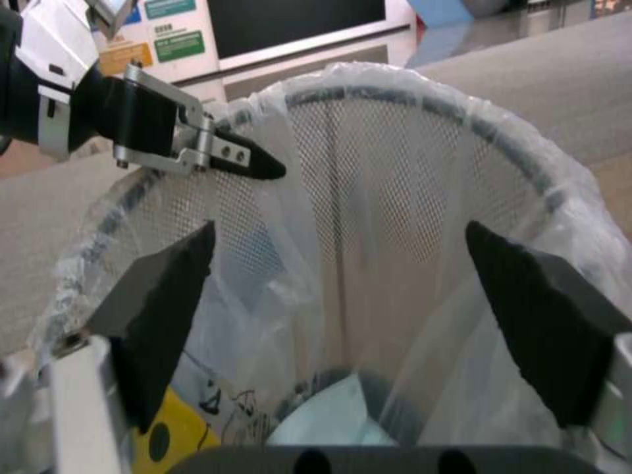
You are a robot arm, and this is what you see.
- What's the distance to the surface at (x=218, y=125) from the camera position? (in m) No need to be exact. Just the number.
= 0.19
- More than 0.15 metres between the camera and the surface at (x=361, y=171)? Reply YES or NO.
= YES
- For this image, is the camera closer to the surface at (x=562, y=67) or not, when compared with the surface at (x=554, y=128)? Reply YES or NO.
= NO
